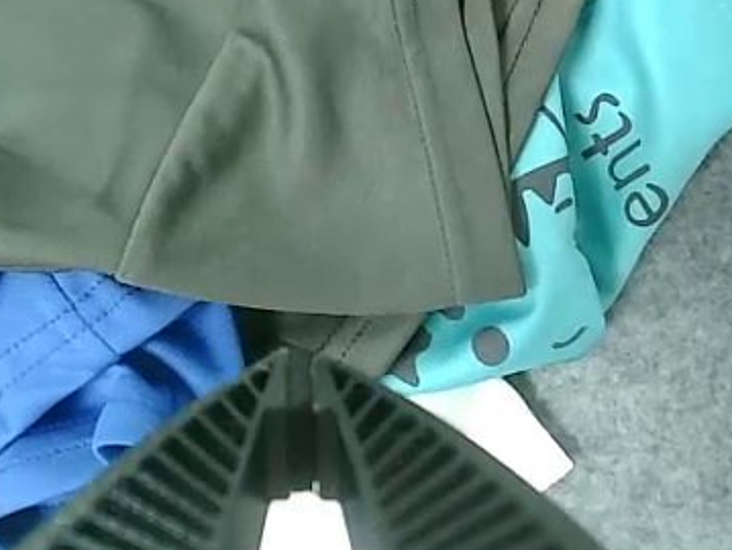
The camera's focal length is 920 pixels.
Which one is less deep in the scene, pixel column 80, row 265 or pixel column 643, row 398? pixel column 80, row 265
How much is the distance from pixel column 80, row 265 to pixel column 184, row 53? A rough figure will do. about 7 centimeters
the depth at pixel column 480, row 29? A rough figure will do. about 25 centimeters
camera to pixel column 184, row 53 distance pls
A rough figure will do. about 25 centimeters
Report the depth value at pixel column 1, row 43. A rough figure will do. about 25 centimeters
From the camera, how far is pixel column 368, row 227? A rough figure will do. about 24 centimeters
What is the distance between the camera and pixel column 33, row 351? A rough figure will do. about 22 centimeters
